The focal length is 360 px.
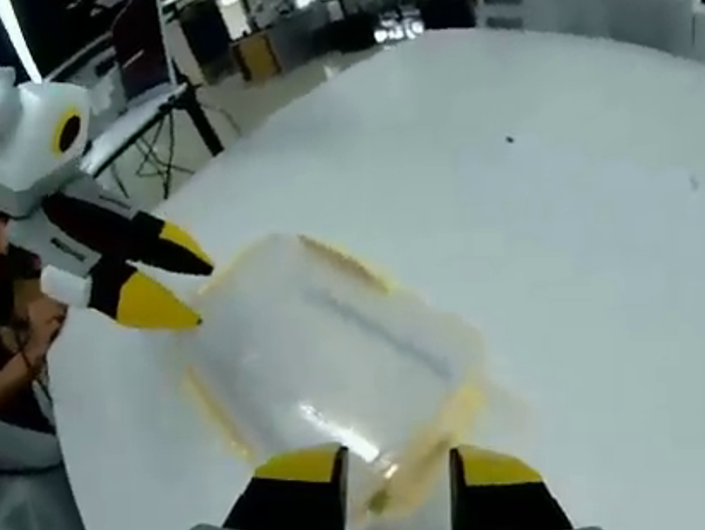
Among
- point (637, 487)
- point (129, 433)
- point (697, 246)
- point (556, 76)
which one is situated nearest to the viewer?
point (637, 487)

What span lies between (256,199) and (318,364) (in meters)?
0.27

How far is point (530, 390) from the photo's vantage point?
0.595 feet

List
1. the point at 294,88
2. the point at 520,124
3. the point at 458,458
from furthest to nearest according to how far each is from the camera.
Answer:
the point at 294,88
the point at 520,124
the point at 458,458

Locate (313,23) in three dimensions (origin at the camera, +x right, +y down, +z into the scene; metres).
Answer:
(-0.641, -3.397, 4.277)

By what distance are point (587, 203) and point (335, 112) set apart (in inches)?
17.36

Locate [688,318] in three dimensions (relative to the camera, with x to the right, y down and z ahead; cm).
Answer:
(22.2, 3.2, 16.2)

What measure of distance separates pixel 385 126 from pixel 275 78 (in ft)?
15.28

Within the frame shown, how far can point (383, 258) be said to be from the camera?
11.61 inches

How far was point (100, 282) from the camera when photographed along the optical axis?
16.1 centimetres

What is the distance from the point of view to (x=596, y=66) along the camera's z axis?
1.512 ft

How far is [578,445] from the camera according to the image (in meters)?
0.15

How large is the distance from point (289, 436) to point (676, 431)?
0.24 m

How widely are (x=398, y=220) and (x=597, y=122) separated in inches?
11.10

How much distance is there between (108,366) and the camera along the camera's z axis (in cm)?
33.2

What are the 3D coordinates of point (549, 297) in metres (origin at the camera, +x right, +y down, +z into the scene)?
(0.131, 0.021, 0.217)

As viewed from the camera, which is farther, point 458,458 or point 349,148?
point 349,148

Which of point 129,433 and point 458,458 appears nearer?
point 458,458

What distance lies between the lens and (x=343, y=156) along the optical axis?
0.44m

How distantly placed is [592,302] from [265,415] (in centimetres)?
23.5

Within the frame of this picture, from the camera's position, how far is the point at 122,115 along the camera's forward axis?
0.70 metres

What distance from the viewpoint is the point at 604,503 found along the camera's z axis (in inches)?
4.77

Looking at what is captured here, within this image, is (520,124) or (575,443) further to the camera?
(520,124)
